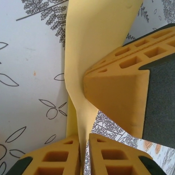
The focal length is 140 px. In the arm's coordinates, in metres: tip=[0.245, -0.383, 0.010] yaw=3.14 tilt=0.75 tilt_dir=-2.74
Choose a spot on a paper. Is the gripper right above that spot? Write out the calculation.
Paper: pixel (101, 32)
Going straight down, the gripper lands at: (84, 141)
Gap right in the image ~ 0.015 m
Gap up in the image ~ 0.069 m
Image right, in the arm's axes = (cos(yaw), sin(yaw)) = (cos(3.14), sin(3.14)) = (-1.000, 0.002)
Image up, in the arm's axes = (-sin(yaw), cos(yaw)) = (-0.002, -1.000)
Move = gap right * image right + gap up * image up = 0.015 * (-1.000, 0.002) + 0.069 * (-0.002, -1.000) = (-0.015, -0.069) m
Target = tip + move = (0.245, -0.383) + (-0.015, -0.069) = (0.230, -0.452) m
Distance to move = sqrt((-0.015)**2 + (-0.069)**2) = 0.071 m
Lined up (within 0.02 m)? 0.071 >= 0.02, so no
